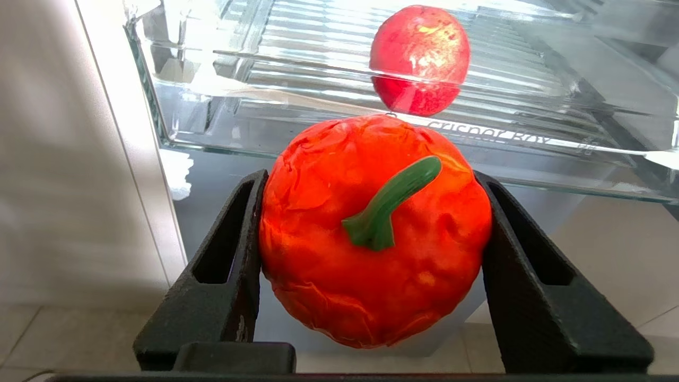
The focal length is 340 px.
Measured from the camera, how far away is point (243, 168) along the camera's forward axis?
1.593 feet

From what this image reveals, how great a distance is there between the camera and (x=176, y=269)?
2.678 ft

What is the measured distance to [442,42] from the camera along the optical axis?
275 millimetres

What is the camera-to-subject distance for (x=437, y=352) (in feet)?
3.29

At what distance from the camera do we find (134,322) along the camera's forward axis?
0.93 metres

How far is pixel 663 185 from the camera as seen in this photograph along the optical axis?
353 millimetres

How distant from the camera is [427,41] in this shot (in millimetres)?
274

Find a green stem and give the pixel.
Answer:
(376, 223)

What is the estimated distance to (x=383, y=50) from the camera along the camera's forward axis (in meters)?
0.28
